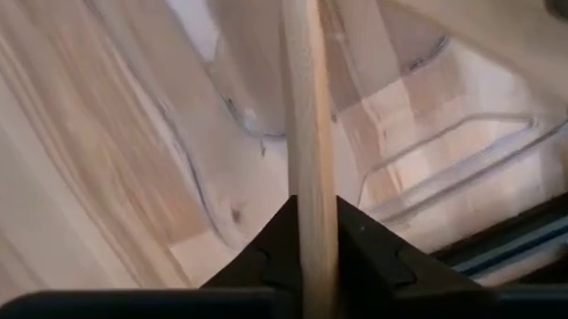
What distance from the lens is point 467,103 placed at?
237 mm

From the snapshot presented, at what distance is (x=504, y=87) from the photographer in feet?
0.772

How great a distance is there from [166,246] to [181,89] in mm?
104

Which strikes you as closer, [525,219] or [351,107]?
[351,107]

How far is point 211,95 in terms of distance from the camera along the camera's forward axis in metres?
0.219

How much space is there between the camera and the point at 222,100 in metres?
0.221

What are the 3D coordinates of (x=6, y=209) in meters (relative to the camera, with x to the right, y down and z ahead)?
(-0.168, 0.030, 0.228)

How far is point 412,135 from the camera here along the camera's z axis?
0.788 feet

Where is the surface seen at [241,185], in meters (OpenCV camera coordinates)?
(-0.027, 0.016, 0.240)

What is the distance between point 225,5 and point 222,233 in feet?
0.466

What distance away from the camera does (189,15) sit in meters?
0.203

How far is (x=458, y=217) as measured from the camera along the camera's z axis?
0.873 feet

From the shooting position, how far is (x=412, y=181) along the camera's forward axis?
0.827 feet

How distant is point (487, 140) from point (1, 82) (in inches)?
11.58

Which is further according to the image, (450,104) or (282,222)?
(450,104)

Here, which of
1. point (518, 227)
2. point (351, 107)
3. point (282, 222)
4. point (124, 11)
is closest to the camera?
point (282, 222)

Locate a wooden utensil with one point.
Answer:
(304, 156)

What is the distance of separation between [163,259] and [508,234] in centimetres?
23.7
